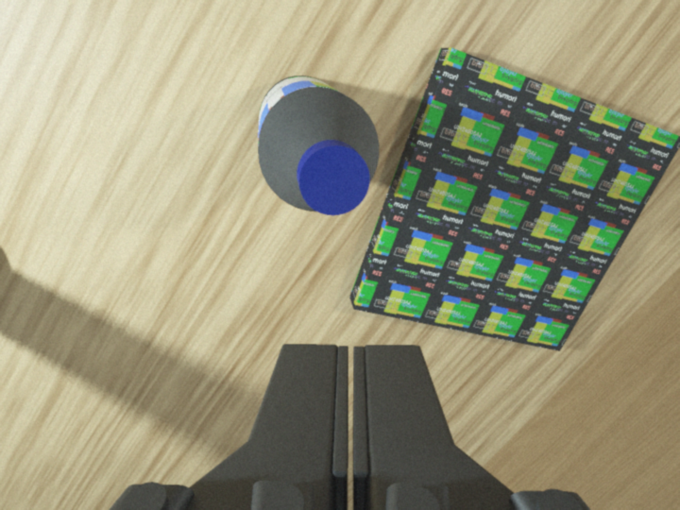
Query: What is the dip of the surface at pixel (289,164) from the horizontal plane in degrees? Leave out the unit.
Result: 62
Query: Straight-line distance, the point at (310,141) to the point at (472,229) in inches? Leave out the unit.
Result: 8.9
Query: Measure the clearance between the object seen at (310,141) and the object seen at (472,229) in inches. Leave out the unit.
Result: 2.1
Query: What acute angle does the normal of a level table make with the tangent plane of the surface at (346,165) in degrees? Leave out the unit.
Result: 90
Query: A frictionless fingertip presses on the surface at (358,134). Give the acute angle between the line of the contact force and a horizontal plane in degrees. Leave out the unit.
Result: 28
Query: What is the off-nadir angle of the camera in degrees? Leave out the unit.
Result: 26
